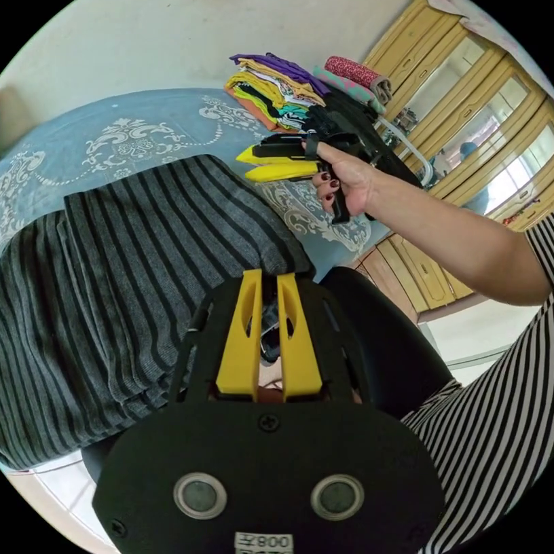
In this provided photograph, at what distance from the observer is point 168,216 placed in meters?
0.26

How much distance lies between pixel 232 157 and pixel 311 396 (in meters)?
0.55

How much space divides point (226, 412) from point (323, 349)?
45mm

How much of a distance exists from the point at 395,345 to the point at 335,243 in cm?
26.3

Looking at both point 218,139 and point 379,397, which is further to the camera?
point 218,139

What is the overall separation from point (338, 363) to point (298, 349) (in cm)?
1.7

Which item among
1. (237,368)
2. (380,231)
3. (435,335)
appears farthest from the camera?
(435,335)

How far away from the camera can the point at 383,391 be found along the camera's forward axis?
0.26 metres

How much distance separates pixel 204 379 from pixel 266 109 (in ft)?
2.81

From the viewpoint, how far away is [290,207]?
1.450ft

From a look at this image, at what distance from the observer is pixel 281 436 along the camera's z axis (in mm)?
43

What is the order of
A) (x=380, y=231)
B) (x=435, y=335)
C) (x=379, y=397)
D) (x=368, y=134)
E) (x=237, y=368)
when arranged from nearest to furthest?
(x=237, y=368), (x=379, y=397), (x=368, y=134), (x=380, y=231), (x=435, y=335)

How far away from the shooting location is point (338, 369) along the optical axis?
0.07m

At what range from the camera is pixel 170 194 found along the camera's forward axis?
0.27 m

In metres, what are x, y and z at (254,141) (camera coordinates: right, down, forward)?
(-0.071, -0.441, 0.529)

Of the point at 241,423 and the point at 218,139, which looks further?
the point at 218,139

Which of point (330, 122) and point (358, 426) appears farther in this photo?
point (330, 122)

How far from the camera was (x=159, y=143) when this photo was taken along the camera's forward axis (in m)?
0.38

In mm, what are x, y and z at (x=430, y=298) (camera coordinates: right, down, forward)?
(1373, 186, 1375)

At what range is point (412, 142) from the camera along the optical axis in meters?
0.97

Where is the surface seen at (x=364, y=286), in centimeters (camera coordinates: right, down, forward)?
(17.7, 1.9, 36.3)

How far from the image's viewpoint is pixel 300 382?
0.06 m

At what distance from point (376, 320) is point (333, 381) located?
30.2 cm
